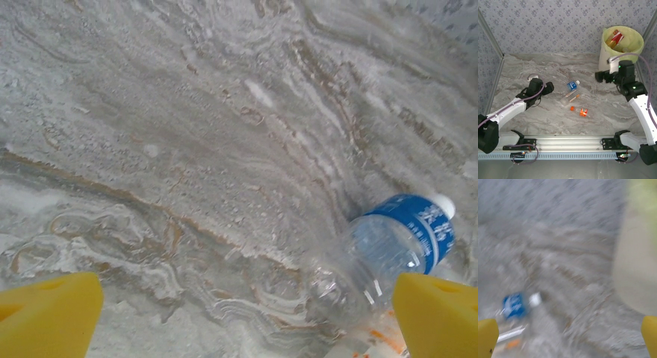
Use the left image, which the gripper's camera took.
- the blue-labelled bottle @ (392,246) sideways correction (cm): right by 10.5
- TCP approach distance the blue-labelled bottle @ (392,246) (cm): 10.0
